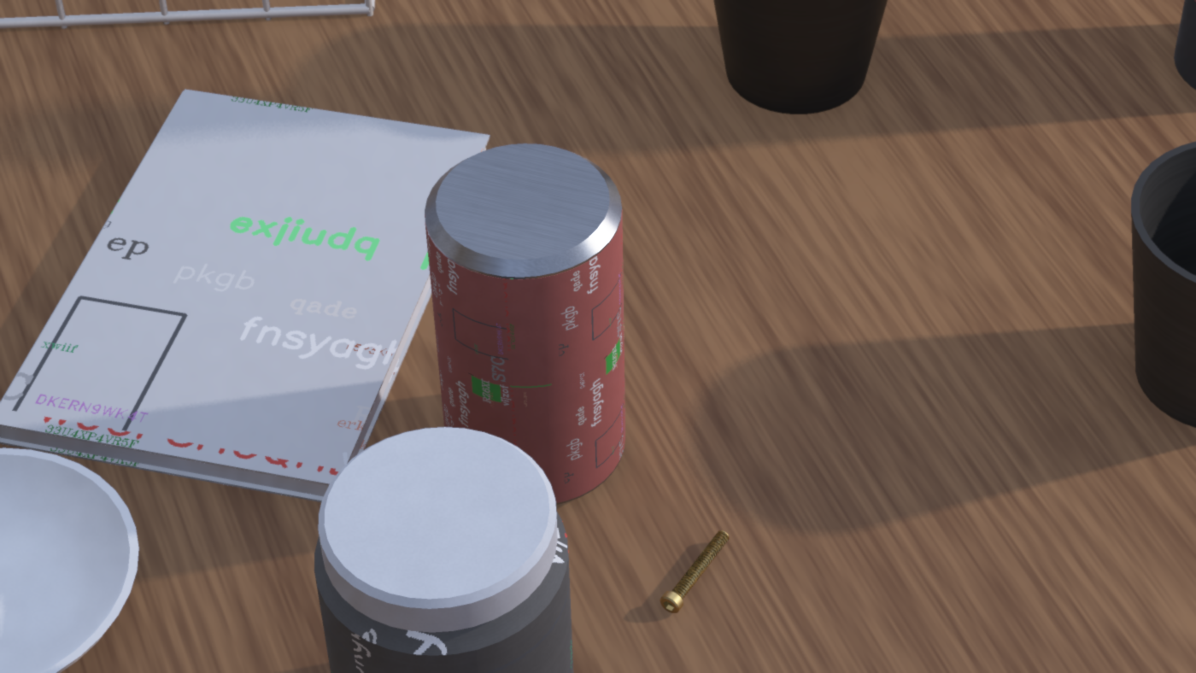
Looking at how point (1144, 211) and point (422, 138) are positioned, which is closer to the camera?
point (1144, 211)

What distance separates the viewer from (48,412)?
0.88 m

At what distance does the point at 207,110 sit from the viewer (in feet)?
3.27

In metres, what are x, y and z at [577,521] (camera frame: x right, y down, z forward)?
(-0.007, 0.066, 0.848)

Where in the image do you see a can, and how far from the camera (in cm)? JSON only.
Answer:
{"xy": [532, 307], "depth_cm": 77.7}

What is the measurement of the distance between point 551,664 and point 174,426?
213 millimetres

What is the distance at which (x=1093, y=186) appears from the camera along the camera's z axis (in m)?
0.97

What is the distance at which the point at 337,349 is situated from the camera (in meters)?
0.90

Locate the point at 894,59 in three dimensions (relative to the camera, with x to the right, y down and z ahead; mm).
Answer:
(129, -121, 1031)

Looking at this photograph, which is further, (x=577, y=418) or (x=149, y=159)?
(x=149, y=159)

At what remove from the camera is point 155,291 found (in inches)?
36.20

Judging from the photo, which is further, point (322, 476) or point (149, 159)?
point (149, 159)

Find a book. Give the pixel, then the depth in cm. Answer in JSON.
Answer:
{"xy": [242, 298], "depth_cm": 91.6}

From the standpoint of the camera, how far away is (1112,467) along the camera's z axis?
0.86 meters

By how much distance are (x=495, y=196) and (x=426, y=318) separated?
143mm

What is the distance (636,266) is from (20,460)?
0.25 metres

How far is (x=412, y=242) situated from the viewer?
93.6cm

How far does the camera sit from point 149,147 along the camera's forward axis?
3.223 feet

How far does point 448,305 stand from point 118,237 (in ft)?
0.68
